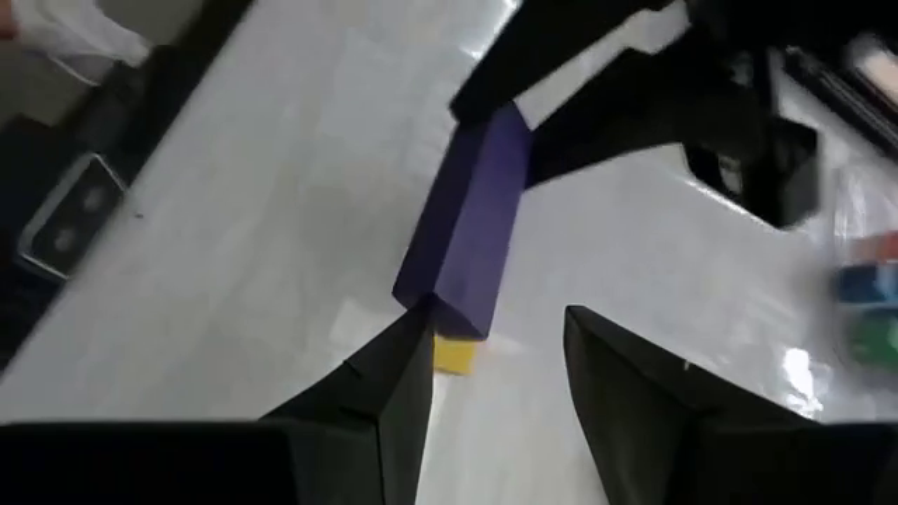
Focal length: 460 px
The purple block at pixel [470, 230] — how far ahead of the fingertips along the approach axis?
0.019 metres
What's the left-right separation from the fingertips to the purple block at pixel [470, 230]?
left: 0.005 metres
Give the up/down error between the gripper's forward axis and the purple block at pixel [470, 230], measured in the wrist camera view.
up: 0.019 metres
